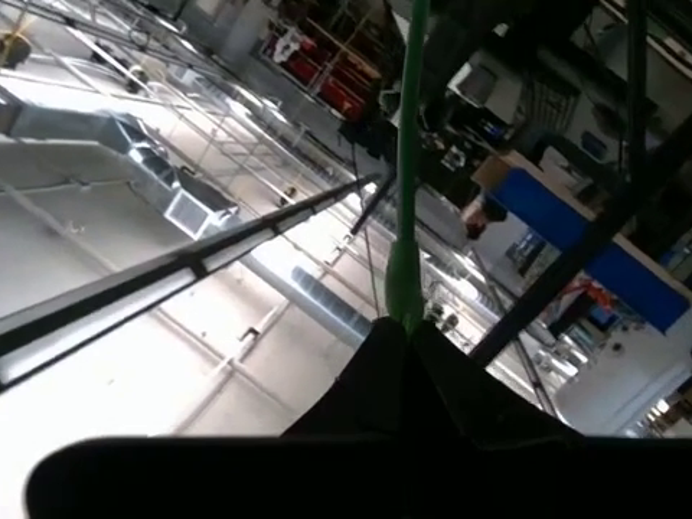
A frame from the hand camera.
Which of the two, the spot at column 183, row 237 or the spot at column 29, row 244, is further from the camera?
The spot at column 183, row 237.
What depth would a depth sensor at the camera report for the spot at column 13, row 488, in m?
1.92 metres.
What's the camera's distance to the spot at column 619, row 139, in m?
1.11 metres.
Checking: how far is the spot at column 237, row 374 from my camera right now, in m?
3.13 metres.
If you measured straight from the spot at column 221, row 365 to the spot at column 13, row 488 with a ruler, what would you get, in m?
1.30 metres.
